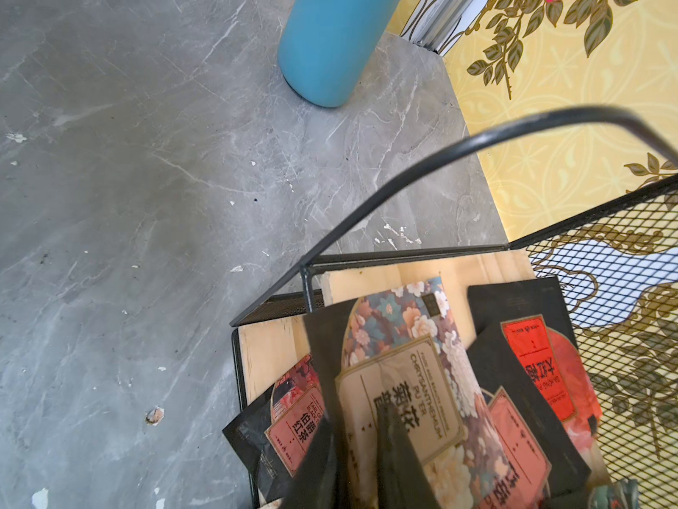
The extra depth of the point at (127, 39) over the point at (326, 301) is 0.173m.
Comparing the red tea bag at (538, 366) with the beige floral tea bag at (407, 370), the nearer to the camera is the beige floral tea bag.
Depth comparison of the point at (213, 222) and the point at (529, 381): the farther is the point at (213, 222).
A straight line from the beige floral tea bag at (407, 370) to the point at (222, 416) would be 0.179m long.
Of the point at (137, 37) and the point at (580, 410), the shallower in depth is the point at (580, 410).
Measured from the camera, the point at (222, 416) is 0.220m away.
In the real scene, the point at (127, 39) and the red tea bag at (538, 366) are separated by 0.408m, point to point.
